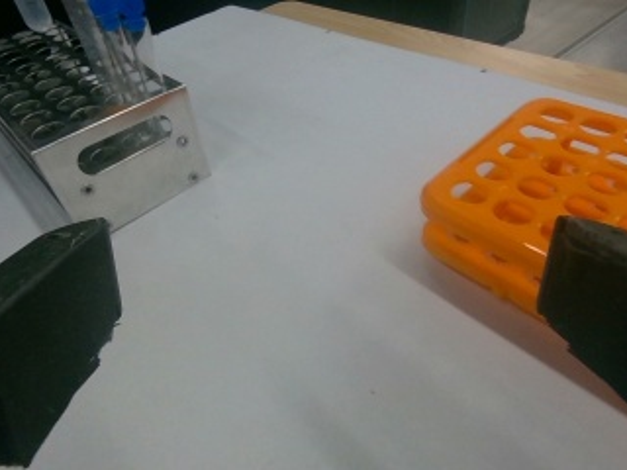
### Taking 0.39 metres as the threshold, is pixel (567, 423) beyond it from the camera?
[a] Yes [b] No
b

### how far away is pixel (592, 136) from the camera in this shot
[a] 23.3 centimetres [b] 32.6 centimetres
a

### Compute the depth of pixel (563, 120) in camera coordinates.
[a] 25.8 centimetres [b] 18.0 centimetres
a

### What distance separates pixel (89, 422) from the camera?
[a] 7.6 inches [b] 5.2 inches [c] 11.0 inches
a

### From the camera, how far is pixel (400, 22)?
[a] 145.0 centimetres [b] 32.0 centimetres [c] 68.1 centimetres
a

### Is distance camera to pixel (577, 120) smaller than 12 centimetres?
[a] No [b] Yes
a

